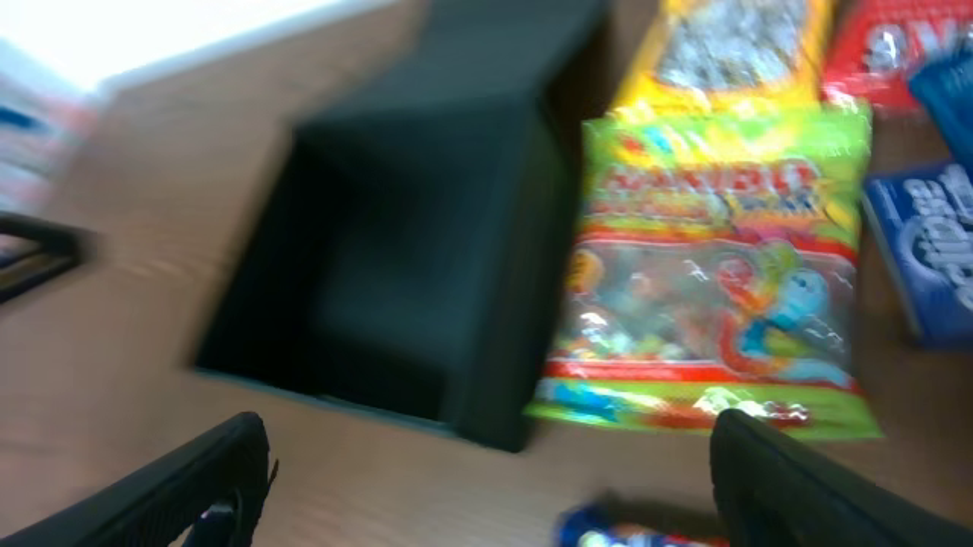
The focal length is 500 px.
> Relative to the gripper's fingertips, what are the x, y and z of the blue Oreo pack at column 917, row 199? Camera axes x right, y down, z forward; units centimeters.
(18.6, -6.5, 11.4)
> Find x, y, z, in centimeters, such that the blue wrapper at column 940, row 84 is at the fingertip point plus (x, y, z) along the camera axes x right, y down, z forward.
(21.5, -12.3, 13.5)
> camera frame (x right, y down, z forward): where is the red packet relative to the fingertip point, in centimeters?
(21.0, -15.6, 15.2)
